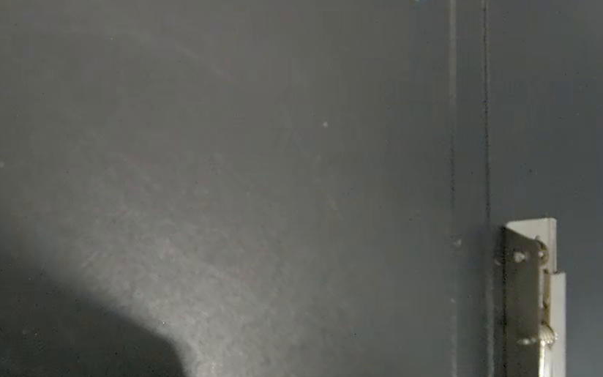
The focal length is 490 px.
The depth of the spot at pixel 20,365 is 7.7 centimetres.
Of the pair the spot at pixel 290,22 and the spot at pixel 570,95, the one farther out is the spot at pixel 570,95.
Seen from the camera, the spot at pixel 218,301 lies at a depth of 10.3 centimetres.
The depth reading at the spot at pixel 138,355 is 9.2 centimetres.
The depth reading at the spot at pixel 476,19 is 16.5 centimetres.
